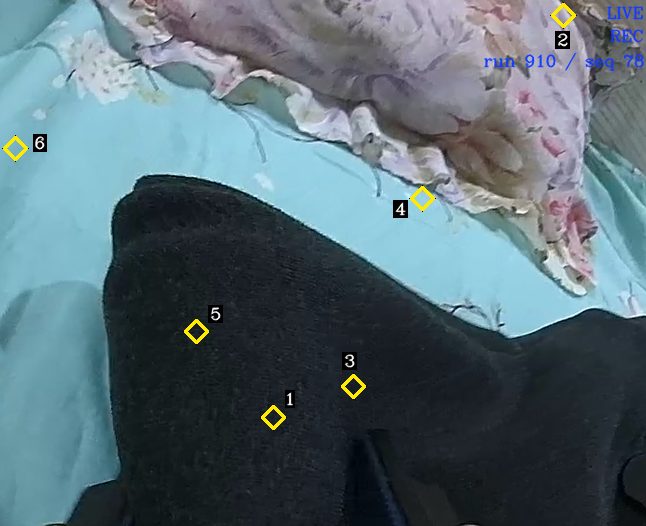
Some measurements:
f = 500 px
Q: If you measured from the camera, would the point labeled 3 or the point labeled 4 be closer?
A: the point labeled 3
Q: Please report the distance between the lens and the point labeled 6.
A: about 16.3 cm
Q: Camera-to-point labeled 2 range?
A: about 38.0 cm
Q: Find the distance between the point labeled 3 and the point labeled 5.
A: about 4.1 cm
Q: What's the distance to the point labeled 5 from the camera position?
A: about 9.8 cm
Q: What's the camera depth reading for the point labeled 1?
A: about 9.6 cm
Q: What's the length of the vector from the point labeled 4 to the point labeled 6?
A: about 24.3 cm
